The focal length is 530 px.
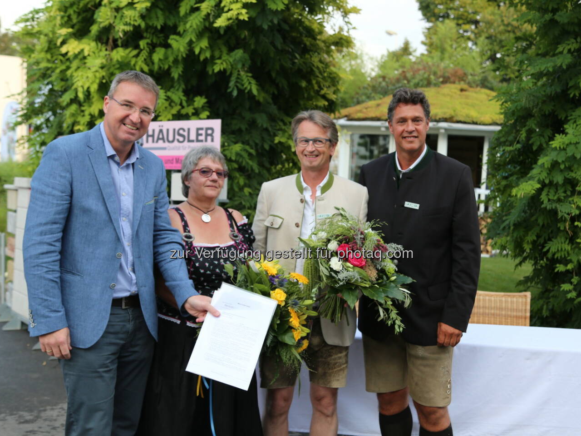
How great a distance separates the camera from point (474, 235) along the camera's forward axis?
9.63 ft

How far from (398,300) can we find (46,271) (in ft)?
6.04

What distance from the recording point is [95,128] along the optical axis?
8.52 feet

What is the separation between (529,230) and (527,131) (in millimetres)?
933

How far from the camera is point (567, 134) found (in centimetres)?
456

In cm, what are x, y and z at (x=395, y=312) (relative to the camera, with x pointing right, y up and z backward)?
(56, -51, -285)

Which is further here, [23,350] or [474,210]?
[23,350]

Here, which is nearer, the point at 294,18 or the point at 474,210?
the point at 474,210

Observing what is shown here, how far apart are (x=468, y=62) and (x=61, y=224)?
985 inches

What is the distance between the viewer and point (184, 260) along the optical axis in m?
2.89

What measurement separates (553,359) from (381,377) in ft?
4.22

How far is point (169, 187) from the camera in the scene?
6550 millimetres

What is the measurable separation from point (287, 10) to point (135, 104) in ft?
13.2

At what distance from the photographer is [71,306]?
2.44m

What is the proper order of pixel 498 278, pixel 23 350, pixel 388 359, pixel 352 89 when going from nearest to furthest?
pixel 388 359 < pixel 23 350 < pixel 498 278 < pixel 352 89

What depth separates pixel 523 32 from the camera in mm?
5198

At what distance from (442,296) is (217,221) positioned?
53.9 inches

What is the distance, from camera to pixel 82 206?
2432mm

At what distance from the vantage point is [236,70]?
18.5 ft

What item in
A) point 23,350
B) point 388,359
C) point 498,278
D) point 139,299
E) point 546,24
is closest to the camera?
point 139,299

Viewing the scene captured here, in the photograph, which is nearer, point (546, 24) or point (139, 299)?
point (139, 299)

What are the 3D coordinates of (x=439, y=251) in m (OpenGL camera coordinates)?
(0.84, -0.19, -3.00)

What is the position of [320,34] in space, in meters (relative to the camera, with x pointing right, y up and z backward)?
(0.37, 2.24, -6.50)
